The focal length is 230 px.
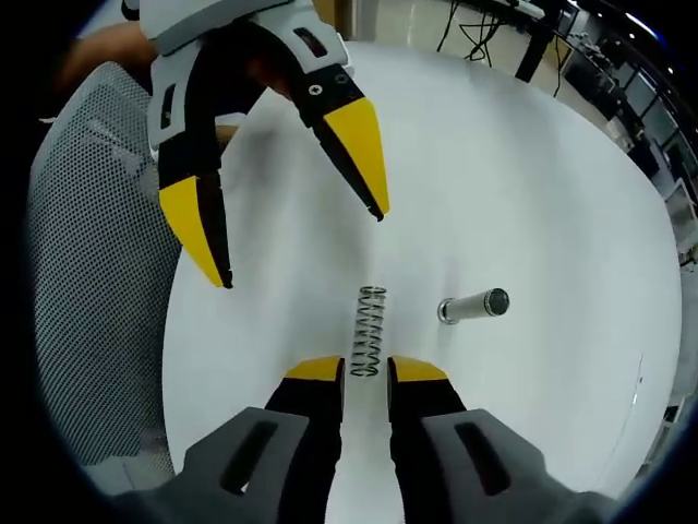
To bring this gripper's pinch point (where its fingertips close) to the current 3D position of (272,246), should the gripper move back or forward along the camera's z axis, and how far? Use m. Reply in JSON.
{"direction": "forward", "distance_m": 0.021}

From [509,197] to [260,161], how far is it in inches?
8.33

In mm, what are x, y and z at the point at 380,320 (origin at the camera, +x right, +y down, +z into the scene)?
(13, 35, 129)

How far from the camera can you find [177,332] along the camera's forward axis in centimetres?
13.0

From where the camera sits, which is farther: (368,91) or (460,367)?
(368,91)

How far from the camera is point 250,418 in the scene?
1.94 inches

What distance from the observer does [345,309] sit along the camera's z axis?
5.28 inches

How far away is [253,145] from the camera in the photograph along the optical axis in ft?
0.58

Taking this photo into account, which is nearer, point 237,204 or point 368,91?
point 237,204

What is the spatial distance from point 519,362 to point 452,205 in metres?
0.12

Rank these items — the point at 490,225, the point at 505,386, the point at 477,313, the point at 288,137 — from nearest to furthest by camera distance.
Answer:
the point at 477,313
the point at 505,386
the point at 490,225
the point at 288,137

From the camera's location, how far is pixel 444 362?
123mm

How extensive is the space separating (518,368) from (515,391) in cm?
1.7

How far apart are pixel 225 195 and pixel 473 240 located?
193 mm

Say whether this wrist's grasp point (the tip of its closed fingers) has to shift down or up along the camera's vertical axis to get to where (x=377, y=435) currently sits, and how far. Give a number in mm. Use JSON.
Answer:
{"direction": "down", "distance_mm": 44}

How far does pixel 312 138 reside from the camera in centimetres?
17.6

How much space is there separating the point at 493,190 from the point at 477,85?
0.620ft

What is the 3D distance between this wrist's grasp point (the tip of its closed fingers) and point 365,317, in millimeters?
29

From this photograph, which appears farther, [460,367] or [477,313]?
[460,367]

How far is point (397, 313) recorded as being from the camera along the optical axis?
133 millimetres

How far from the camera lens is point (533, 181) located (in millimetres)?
163

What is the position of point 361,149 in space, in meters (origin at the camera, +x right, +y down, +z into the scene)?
(0.001, -0.042, 0.080)

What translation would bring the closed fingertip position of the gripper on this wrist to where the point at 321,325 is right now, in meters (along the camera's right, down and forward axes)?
(-0.026, -0.022, 0.006)

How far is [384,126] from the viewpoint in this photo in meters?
0.18

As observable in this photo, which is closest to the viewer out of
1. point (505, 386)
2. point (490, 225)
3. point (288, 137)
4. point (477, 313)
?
point (477, 313)

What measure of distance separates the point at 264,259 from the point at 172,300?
92mm

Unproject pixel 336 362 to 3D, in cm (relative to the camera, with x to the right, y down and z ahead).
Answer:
(-1.0, 4.9, 10.2)
